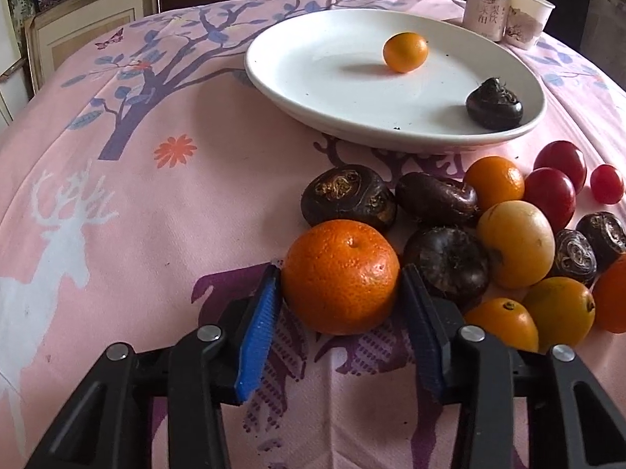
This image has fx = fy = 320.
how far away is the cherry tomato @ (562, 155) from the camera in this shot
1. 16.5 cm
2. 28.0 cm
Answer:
1
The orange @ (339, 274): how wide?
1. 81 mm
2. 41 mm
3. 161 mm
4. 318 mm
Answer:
2
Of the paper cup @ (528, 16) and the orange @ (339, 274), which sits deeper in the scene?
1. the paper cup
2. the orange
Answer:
1
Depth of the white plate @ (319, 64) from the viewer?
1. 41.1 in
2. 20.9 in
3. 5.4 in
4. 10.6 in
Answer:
4
